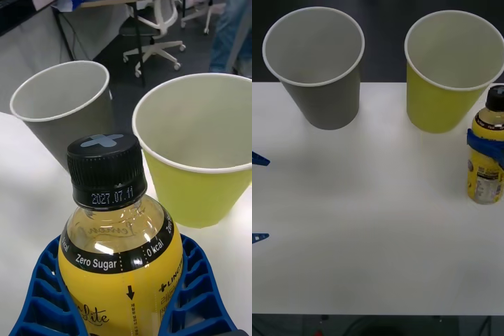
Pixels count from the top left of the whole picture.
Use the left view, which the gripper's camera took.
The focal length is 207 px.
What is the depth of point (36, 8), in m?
1.434
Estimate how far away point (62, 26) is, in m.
2.022
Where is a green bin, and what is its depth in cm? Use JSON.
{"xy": [199, 173], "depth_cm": 23.8}
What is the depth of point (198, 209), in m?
0.330
